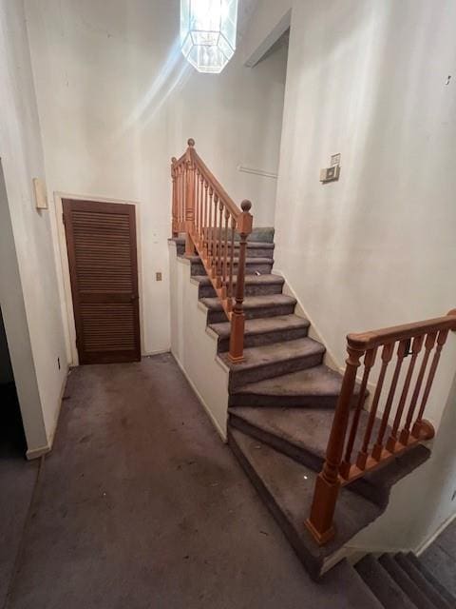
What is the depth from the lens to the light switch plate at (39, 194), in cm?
214.5
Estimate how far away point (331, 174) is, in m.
2.26
